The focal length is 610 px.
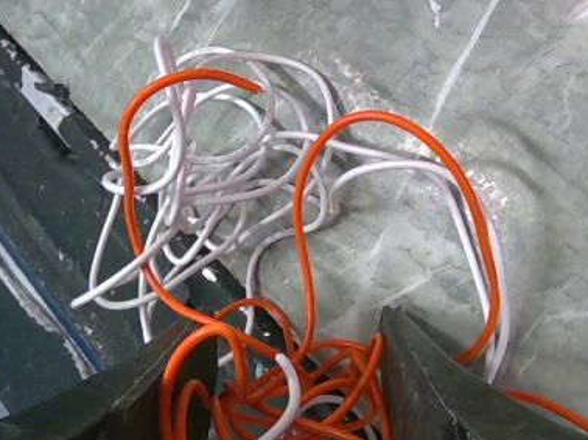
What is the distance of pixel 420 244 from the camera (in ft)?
0.472

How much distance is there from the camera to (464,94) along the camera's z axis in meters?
0.136

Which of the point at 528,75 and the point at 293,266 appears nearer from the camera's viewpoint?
the point at 528,75

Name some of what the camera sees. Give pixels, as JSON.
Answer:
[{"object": "orange knot", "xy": [311, 423]}]

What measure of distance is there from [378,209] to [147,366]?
0.070 metres

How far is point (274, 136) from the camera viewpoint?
0.543 ft

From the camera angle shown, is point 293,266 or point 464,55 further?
point 293,266

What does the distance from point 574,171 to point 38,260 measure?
18.5 cm

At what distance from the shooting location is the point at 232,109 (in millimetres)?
173

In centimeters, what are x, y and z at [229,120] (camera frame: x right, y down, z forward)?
(-1.8, -2.8, 17.4)

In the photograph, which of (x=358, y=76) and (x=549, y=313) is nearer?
(x=549, y=313)

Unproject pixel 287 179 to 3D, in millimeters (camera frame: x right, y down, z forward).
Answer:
(-2, -10, 161)

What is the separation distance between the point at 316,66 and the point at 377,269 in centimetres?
5.4

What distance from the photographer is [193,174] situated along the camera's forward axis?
7.09 inches

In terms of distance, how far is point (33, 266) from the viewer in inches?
9.00

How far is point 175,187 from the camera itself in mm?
173

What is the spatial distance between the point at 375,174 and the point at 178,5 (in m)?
0.081

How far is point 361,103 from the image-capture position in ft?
0.493
